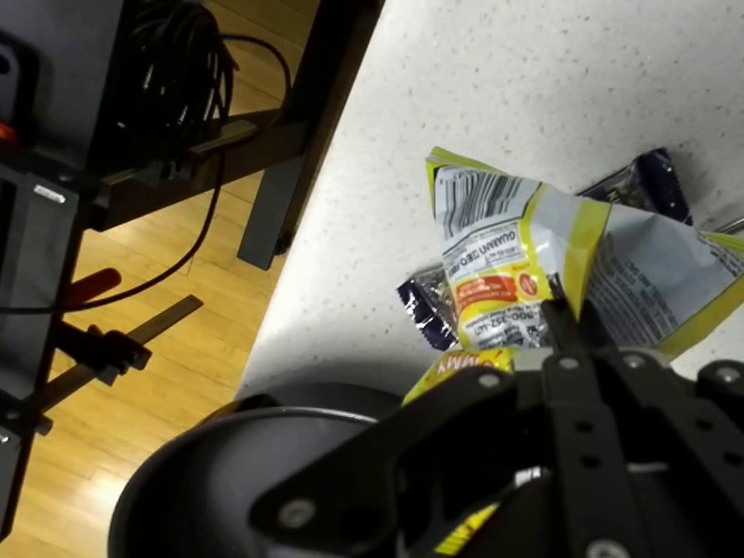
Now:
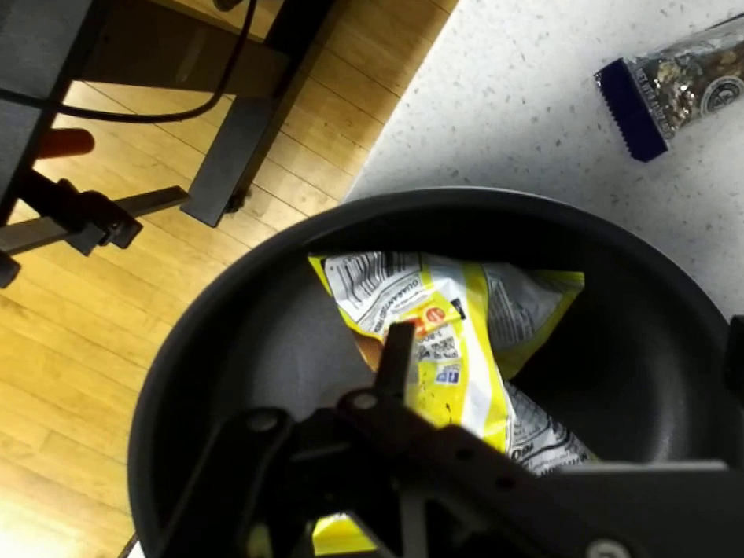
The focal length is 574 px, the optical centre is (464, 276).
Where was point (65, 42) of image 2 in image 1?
[57, 268]
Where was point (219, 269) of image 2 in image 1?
hidden
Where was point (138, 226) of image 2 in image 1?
[148, 353]
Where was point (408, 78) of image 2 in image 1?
hidden
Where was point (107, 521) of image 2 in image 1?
hidden
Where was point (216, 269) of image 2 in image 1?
hidden
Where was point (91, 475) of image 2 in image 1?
hidden
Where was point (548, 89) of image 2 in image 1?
[369, 294]
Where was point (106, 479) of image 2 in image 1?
hidden
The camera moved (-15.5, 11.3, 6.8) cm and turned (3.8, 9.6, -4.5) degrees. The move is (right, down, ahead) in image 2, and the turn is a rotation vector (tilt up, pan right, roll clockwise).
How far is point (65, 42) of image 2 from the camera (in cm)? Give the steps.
Same point in image 1: (57, 268)
Lens distortion: small
With the camera's turn undone = (57, 268) rotated by (-3.8, -9.6, 4.5) degrees = (-108, 267)
Parallax in y = 267 - 42 = 225 px
Pixels from centre = 267 - 276 = -9 px
Depth = (focal length * move down - pixels from centre * move ahead) / parallax = (574 * 11.3 - (-9) * 6.8) / 225 = (6486.2 - (-61.2)) / 225 = 6547.4 / 225 = 29.1 cm
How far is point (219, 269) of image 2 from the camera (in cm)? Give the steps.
Same point in image 1: hidden, so can't triangulate
Estimated depth ~ 116.1 cm
